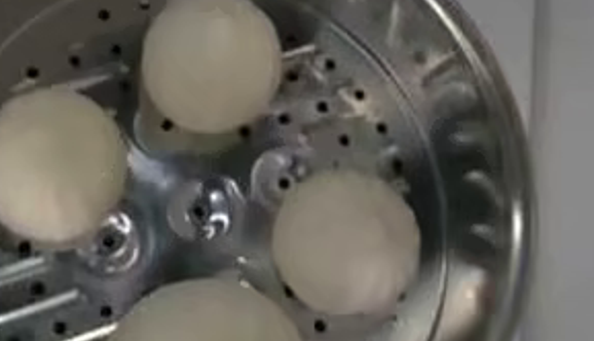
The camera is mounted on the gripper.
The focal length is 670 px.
Estimate the distance that separates the surface at x=153, y=255 and the surface at x=284, y=31.
=> about 154 mm
What distance separates the surface at x=366, y=144 from the camera?
=> about 399 mm
How far would I have to move to get from the surface at x=194, y=187 to the surface at x=560, y=243 in a straight line?
=> about 318 mm
camera to the surface at x=560, y=243 distance pls
=> about 554 mm
Could you check which is nearer to the camera, the surface at x=153, y=255 or the surface at x=284, y=31?
=> the surface at x=153, y=255
What distance is there between the surface at x=451, y=183 and the surface at x=333, y=259?
=> about 85 mm
For this image, determine the depth of the surface at x=451, y=183.
=> about 381 mm
Quick one: depth of the surface at x=194, y=187?
=> about 369 mm
